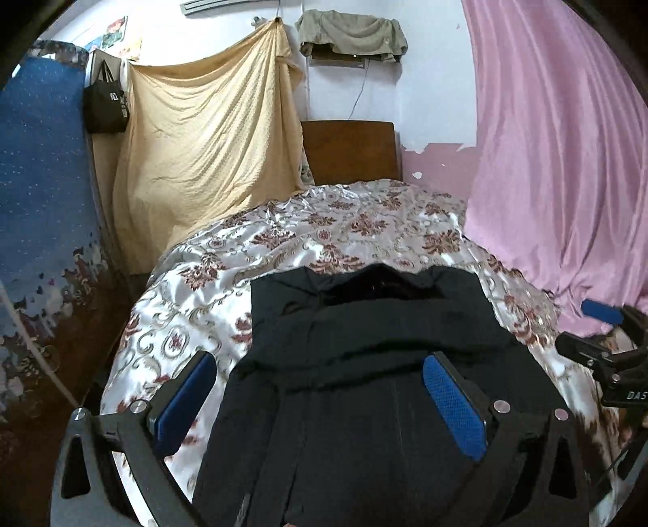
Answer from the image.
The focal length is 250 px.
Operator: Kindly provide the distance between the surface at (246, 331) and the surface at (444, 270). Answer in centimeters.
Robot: About 47.7 cm apart.
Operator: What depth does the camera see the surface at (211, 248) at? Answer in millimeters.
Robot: That's 723 mm.
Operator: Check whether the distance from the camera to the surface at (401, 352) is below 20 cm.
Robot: nope
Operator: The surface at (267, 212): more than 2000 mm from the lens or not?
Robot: nope
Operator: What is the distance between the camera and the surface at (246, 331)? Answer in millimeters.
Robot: I'd estimate 476 mm.
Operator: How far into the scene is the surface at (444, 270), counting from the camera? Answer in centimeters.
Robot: 56.0 cm.
